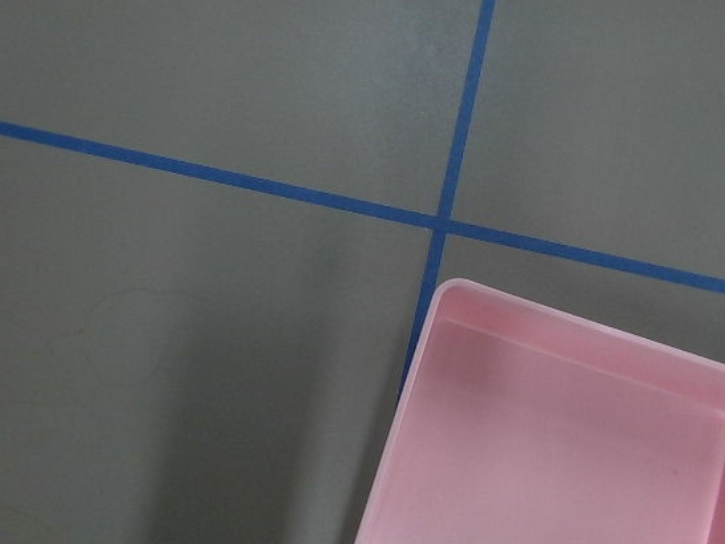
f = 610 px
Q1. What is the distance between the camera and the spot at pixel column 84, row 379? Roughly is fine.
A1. 0.43 m

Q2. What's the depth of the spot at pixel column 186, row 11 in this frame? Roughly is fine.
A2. 0.48 m

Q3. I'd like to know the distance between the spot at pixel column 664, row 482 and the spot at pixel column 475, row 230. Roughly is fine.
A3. 0.22 m

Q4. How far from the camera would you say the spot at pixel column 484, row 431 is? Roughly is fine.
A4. 0.42 m

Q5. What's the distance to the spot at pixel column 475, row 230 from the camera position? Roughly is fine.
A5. 0.45 m

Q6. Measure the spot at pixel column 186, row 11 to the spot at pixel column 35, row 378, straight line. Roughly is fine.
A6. 0.30 m

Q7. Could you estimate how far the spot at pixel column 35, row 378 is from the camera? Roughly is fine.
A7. 0.43 m

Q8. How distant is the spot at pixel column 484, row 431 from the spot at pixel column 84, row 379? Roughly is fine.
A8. 0.28 m

